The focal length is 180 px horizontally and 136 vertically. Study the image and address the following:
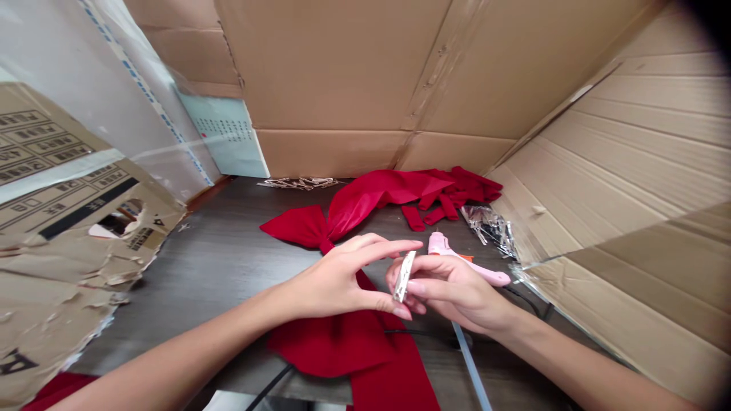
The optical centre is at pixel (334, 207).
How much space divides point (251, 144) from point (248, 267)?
353 millimetres

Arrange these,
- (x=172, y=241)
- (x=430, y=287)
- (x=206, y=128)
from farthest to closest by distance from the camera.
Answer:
(x=206, y=128) → (x=172, y=241) → (x=430, y=287)

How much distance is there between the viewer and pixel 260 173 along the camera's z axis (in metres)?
0.500

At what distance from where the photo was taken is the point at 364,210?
1.221 feet

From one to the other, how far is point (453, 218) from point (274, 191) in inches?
16.61

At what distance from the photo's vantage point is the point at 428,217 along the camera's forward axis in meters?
0.395

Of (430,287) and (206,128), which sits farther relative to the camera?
(206,128)

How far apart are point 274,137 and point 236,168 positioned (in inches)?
7.37

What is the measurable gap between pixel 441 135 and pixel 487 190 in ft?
0.675

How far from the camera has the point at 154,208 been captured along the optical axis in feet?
1.019

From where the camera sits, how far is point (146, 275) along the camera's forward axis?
0.268 metres

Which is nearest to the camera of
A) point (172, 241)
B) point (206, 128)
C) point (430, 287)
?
point (430, 287)

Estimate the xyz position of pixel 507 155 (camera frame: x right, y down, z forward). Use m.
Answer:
(0.434, -0.174, 0.460)

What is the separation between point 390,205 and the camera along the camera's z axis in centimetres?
44.2

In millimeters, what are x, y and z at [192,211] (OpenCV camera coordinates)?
(-298, 8, 388)

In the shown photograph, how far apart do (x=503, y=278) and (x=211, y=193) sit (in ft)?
2.020

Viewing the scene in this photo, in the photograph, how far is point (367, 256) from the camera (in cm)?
17.0

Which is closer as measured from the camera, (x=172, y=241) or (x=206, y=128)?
(x=172, y=241)

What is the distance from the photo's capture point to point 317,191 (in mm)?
475

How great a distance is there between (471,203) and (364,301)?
1.601 ft

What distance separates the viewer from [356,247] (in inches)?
7.33

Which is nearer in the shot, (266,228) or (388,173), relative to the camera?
(266,228)

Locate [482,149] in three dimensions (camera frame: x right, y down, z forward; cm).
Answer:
(37.4, -19.6, 46.4)
